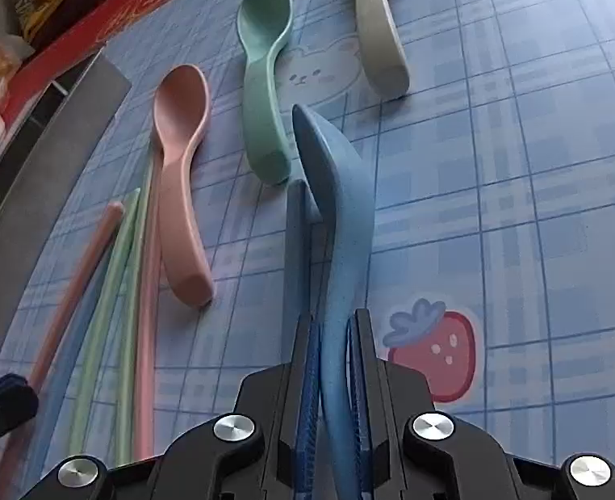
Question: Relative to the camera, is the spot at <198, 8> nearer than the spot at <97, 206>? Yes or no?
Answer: no

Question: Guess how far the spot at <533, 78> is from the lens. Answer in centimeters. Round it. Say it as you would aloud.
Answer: fifteen centimetres

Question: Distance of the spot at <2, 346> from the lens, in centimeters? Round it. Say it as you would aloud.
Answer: twenty-six centimetres

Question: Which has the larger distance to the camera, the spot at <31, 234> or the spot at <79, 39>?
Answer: the spot at <79, 39>

